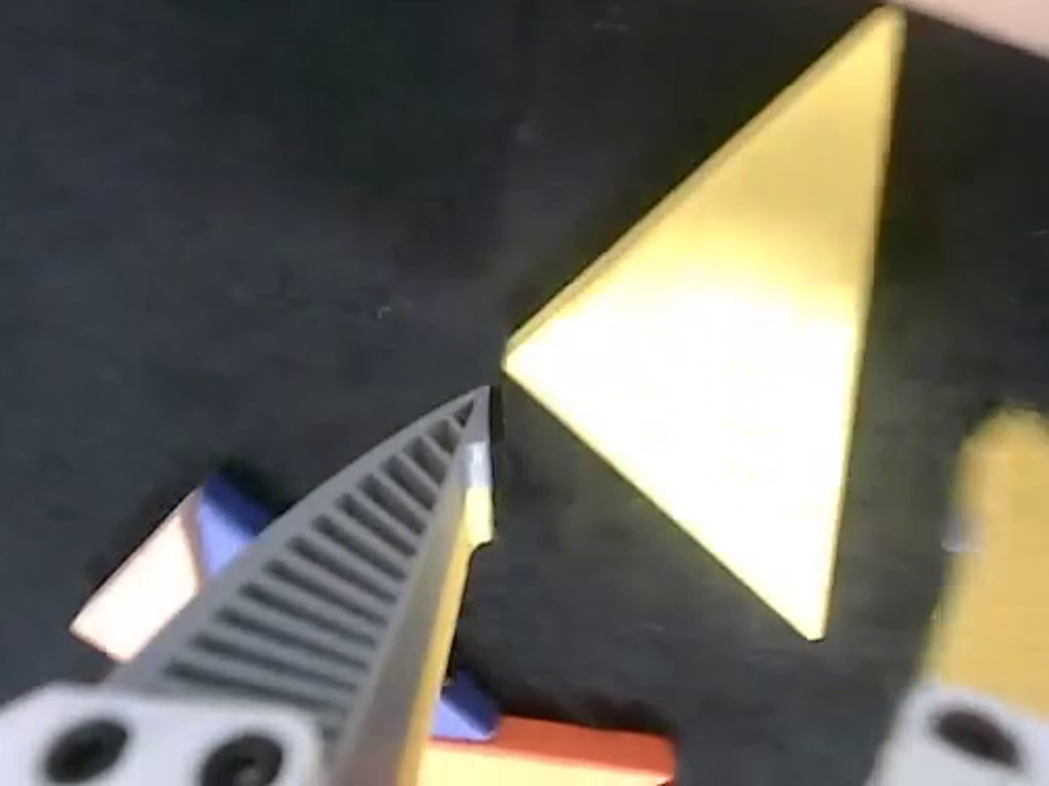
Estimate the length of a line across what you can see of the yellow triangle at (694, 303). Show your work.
Real size ~ 4.0 cm
Endpoints: (568, 286), (864, 326)
Size in the image = sqrt((864 - 568)**2 + (326 - 286)**2) = 299 px
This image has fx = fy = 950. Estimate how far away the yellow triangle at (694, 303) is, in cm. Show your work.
Depth = focal length * real size / size in the image = 950 * 4.0 / 299 = 12.7 cm
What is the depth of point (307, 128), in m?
0.13
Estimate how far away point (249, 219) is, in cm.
13.7
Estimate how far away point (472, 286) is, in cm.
13.7
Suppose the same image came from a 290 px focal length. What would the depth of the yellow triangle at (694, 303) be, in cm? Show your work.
Depth = focal length * real size / size in the image = 290 * 4.0 / 299 = 3.9 cm
